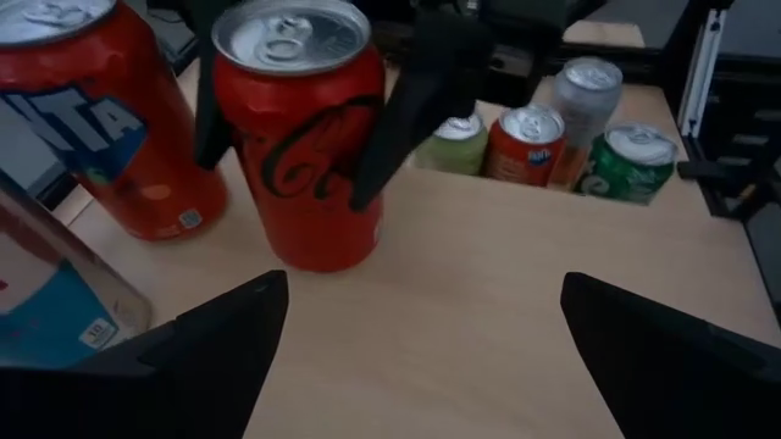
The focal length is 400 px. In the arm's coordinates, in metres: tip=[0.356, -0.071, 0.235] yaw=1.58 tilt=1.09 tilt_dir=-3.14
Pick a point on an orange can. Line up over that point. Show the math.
Orange can: pixel (99, 122)
Spot straight below the gripper: (414, 399)
Error right in the picture ≈ -0.135 m
Error up in the picture ≈ 0.082 m
Picture right, in the arm's axes = (cos(yaw), sin(yaw)) = (cos(1.58), sin(1.58)) = (-0.009, 1.000)
Picture up, in the arm's axes = (-sin(yaw), cos(yaw)) = (-1.000, -0.009)
Move = error right · picture right + error up · picture up = -0.135 · (-0.009, 1.000) + 0.082 · (-1.000, -0.009) = (-0.081, -0.136) m
Goal = tip + move = (0.356, -0.071) + (-0.081, -0.136) = (0.275, -0.207) m
Distance to move = √((-0.081)² + (-0.136)²) = 0.158 m
Lined up before moving (within 0.02 m)? 0.158 ≥ 0.02, so no
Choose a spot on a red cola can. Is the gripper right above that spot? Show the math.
Red cola can: pixel (299, 160)
Spot straight below the gripper: (414, 399)
Error right in the picture ≈ -0.045 m
Error up in the picture ≈ 0.056 m
Picture right, in the arm's axes = (cos(yaw), sin(yaw)) = (cos(1.58), sin(1.58)) = (-0.009, 1.000)
Picture up, in the arm's axes = (-sin(yaw), cos(yaw)) = (-1.000, -0.009)
Move = error right · picture right + error up · picture up = -0.045 · (-0.009, 1.000) + 0.056 · (-1.000, -0.009) = (-0.056, -0.046) m
Goal = tip + move = (0.356, -0.071) + (-0.056, -0.046) = (0.300, -0.117) m
Distance to move = √((-0.056)² + (-0.046)²) = 0.072 m
Lined up (within 0.02 m)? 0.072 ≥ 0.02, so no
